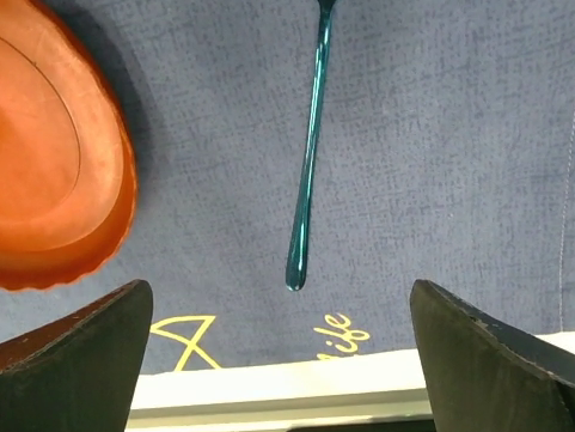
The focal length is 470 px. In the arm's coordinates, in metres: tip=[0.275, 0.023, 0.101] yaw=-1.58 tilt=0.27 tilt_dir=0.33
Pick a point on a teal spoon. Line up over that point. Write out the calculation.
Teal spoon: at (316, 122)
Where the gripper would land: (298, 161)
Offset right in the picture ≈ 0.007 m
Offset up in the picture ≈ 0.020 m
Picture right, in the arm's axes = (cos(yaw), sin(yaw)) = (cos(-1.58), sin(-1.58)) = (-0.009, -1.000)
Picture up, in the arm's axes = (-sin(yaw), cos(yaw)) = (1.000, -0.009)
Move = offset right × picture right + offset up × picture up = 0.007 × (-0.009, -1.000) + 0.020 × (1.000, -0.009) = (0.020, -0.007) m
Goal = tip + move = (0.275, 0.023) + (0.020, -0.007) = (0.295, 0.016) m
Distance to move = √(0.020² + (-0.007)²) = 0.021 m
Already lined up (within 0.02 m)? 0.021 ≥ 0.02, so no
